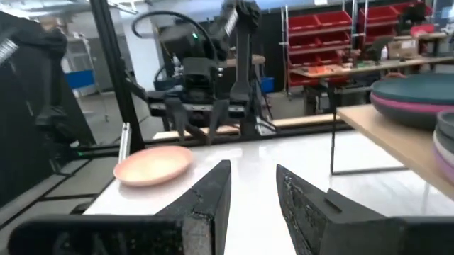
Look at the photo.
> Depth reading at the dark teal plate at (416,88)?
about 31 cm
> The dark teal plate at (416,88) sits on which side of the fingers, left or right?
right
